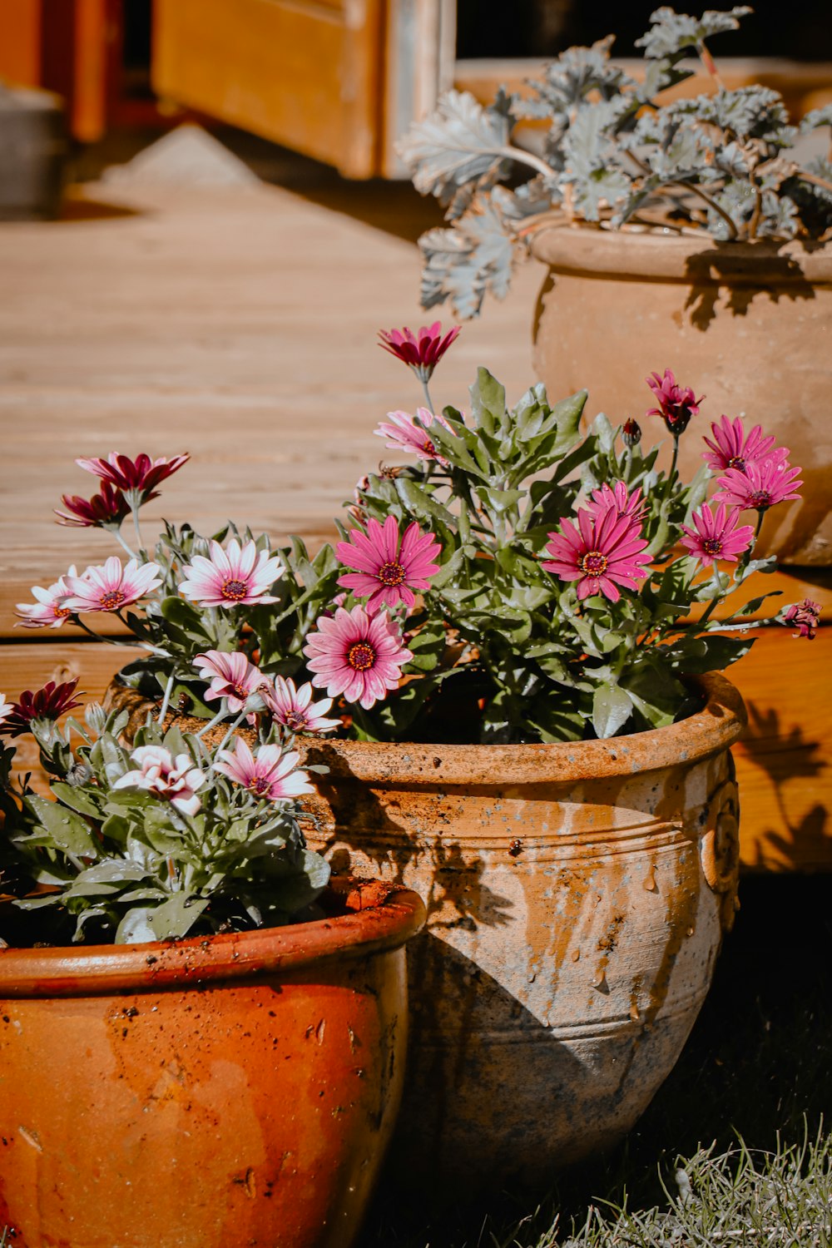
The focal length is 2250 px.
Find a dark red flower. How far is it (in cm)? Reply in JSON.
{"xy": [134, 472], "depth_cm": 147.3}
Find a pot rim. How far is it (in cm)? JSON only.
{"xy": [544, 755], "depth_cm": 145.1}
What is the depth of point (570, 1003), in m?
1.49
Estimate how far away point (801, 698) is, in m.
1.81
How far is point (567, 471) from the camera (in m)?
1.53
